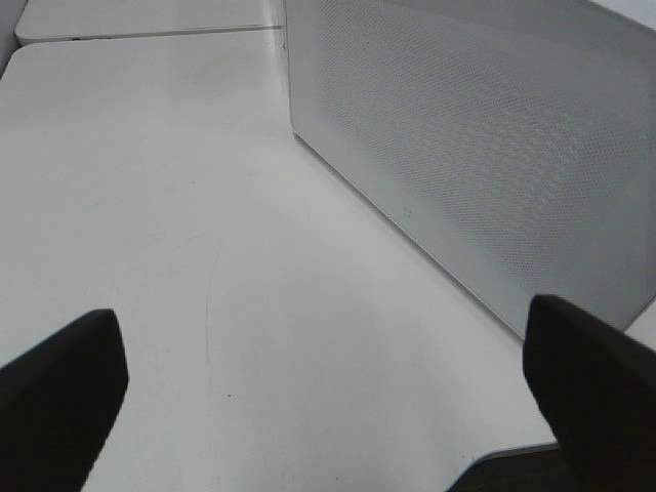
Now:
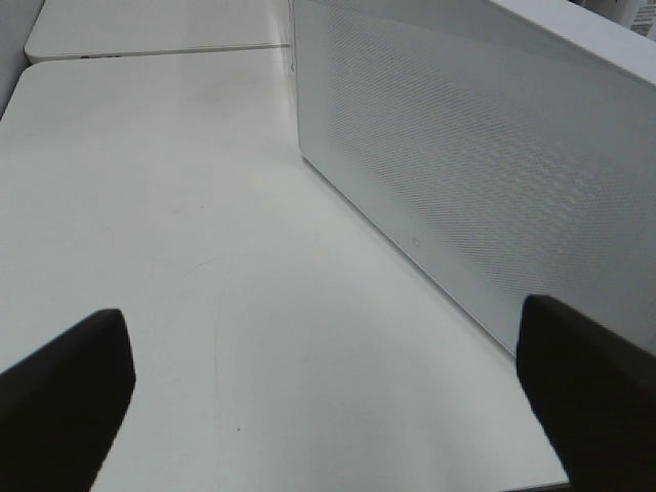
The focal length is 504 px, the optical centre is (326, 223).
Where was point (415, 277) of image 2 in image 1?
[409, 252]
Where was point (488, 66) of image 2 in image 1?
[482, 26]
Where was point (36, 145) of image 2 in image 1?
[26, 124]
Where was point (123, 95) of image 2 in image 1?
[114, 76]
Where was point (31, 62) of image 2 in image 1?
[21, 44]
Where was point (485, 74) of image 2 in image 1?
[479, 34]
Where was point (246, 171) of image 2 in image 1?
[239, 150]
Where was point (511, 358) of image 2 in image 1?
[503, 326]
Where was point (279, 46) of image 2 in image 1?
[271, 28]
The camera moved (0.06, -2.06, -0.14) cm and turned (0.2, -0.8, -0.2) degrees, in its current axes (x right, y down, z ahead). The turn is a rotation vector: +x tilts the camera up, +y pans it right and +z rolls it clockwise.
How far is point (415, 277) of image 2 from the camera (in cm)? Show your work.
In image 1: (409, 252)
Lens distortion: small
Without the rotation = (409, 252) rotated by (-0.2, 0.8, 0.2) degrees = (416, 254)
Parallax in y = 254 - 277 = -23 px
Pixels from centre = 254 - 223 = 31 px
Depth = (focal length * move down - pixels from centre * move ahead) / parallax = (504 * (-2.06) - 31 * (-0.14)) / (-23) = (-1038.24 - (-4.34)) / (-23) = -1033.9 / (-23) = 45.0 cm
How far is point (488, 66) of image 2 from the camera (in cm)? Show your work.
In image 1: (482, 26)
Lens distortion: small
Without the rotation = (482, 26) rotated by (-0.2, 0.8, 0.2) degrees = (490, 28)
Parallax in y = 28 - 66 = -38 px
Pixels from centre = 28 - 223 = -195 px
Depth = (focal length * move down - pixels from centre * move ahead) / parallax = (504 * (-2.06) - (-195) * (-0.14)) / (-38) = (-1038.24 - 27.3) / (-38) = -1065.54 / (-38) = 28.0 cm
